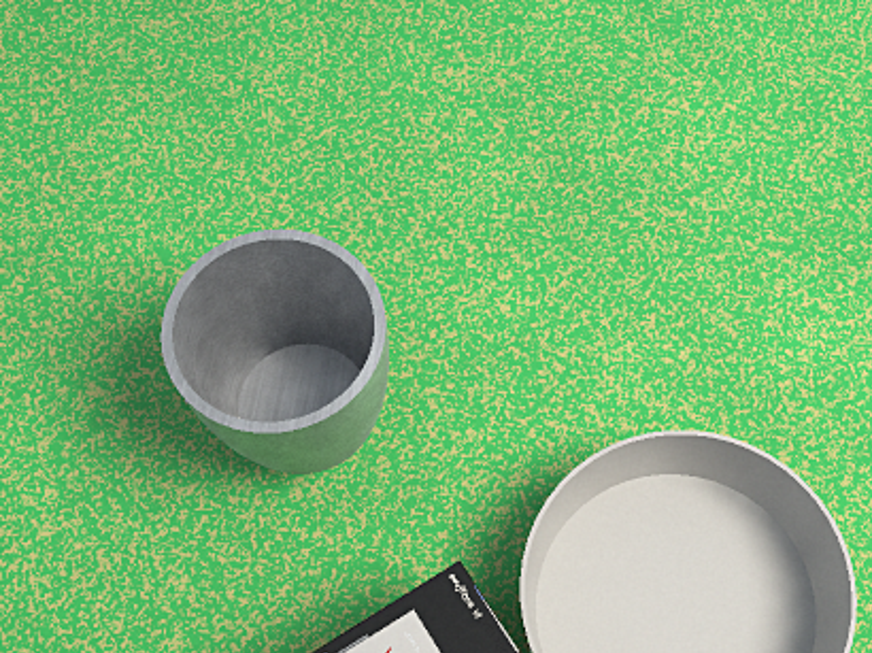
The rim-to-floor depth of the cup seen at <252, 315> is 0.07 m.
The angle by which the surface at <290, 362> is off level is 0°.
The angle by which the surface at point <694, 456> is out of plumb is 8°.
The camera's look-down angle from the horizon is 66°.
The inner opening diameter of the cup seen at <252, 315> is 0.07 m.
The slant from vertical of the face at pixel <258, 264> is 2°.
